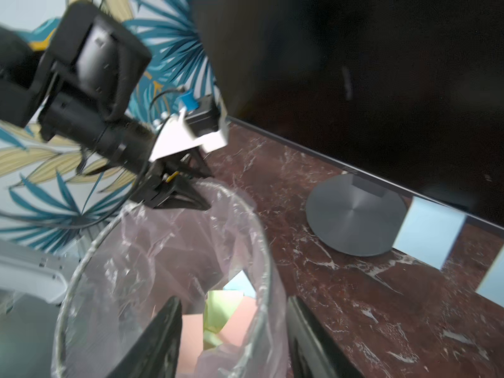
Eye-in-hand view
I need the distance between the fingertips and the pink sticky note at [232, 334].
Options: 504 mm | 125 mm | 1012 mm | 251 mm
251 mm
Is the pale blue sticky note at [432, 225] to your left, gripper-wise?
Options: No | Yes
No
Range to the pale blue sticky note at [432, 225]?
Options: 91 mm | 273 mm | 158 mm | 472 mm
273 mm
